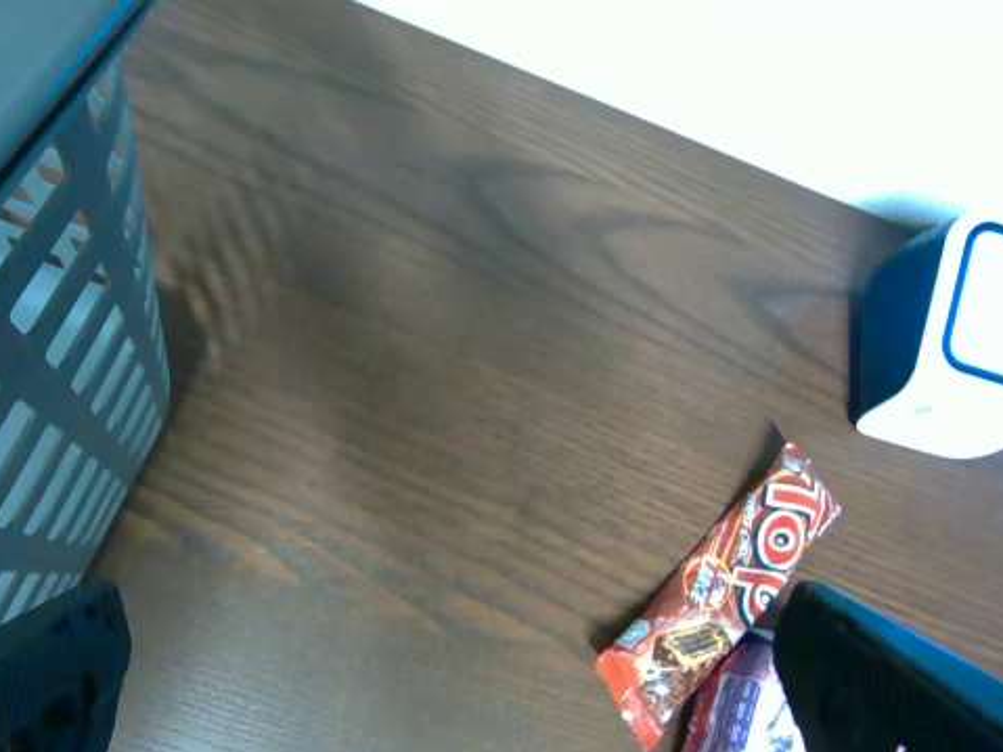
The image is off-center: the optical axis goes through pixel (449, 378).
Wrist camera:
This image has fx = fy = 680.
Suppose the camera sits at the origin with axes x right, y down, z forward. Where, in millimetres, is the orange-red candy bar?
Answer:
(101, 137, 327)
